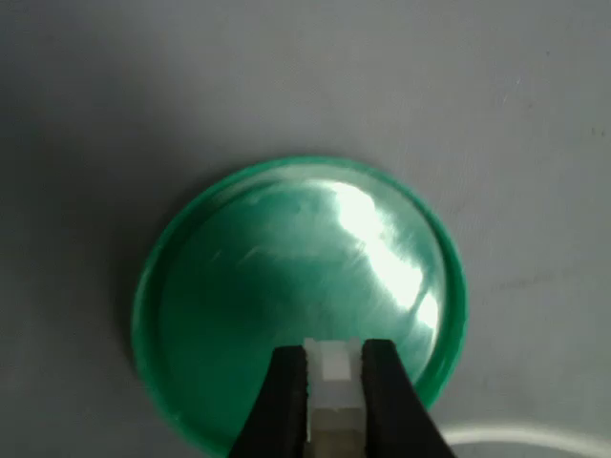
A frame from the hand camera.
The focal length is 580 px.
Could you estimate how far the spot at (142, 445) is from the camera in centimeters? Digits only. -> 16
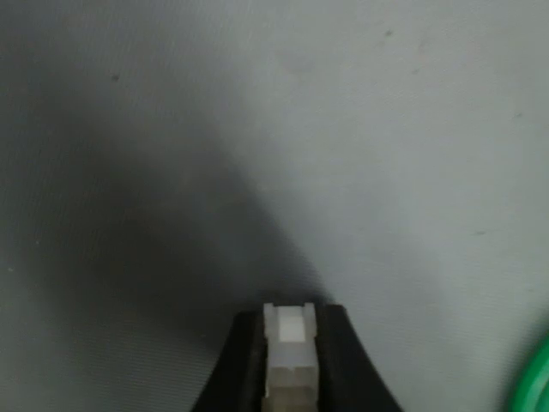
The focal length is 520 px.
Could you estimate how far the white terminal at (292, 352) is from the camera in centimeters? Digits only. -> 10
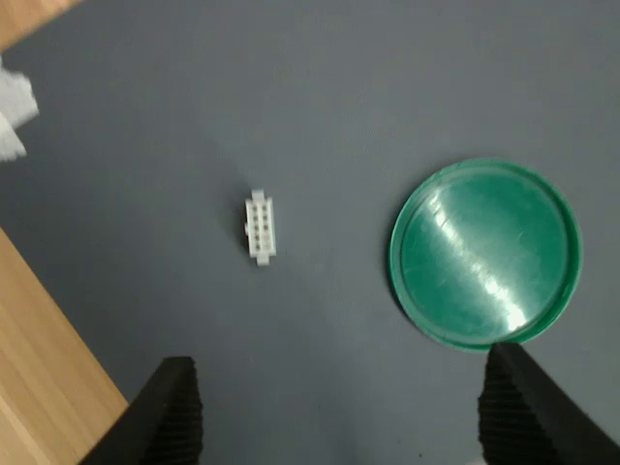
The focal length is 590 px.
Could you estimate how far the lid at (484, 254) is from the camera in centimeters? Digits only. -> 27
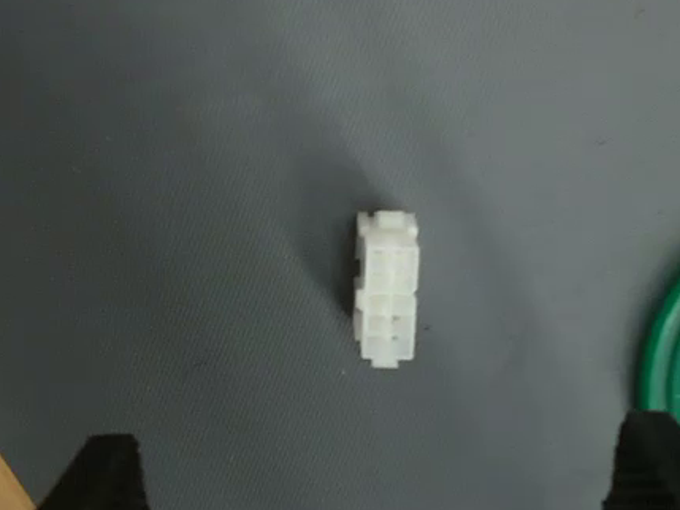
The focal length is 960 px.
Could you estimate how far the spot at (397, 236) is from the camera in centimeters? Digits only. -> 18
